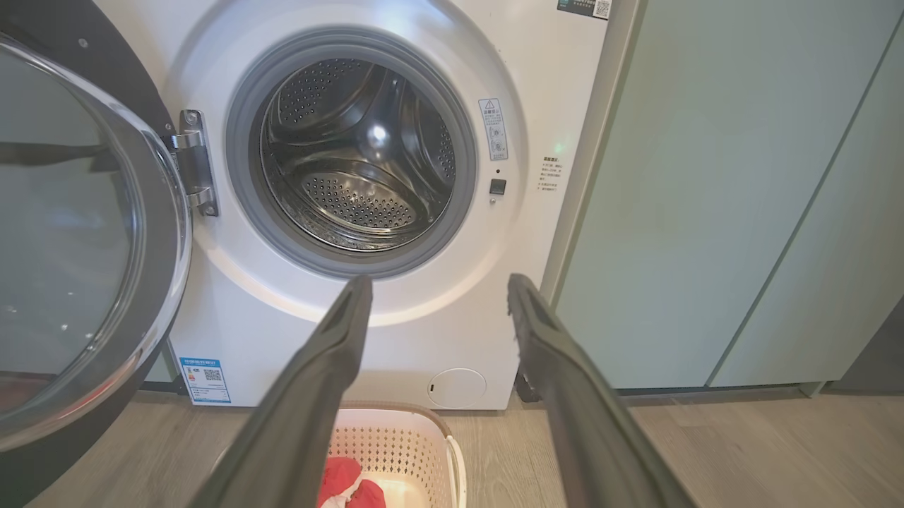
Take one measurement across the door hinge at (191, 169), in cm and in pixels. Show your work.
Physical size ≈ 12.5 cm
Endpoints: (181, 111), (198, 210)
Apparent size = √((198 − 181)² + (210 − 111)²) = 100 px
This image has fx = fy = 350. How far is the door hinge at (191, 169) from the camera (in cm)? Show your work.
Distance from the camera = focal length × physical size ÷ apparent size = 350 × 12.5 ÷ 100 = 43.8 cm
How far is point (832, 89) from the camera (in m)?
0.48
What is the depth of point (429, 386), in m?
0.65
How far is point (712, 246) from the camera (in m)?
0.58
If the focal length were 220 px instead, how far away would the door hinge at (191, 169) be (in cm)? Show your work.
Distance from the camera = focal length × physical size ÷ apparent size = 220 × 12.5 ÷ 100 = 27.5 cm
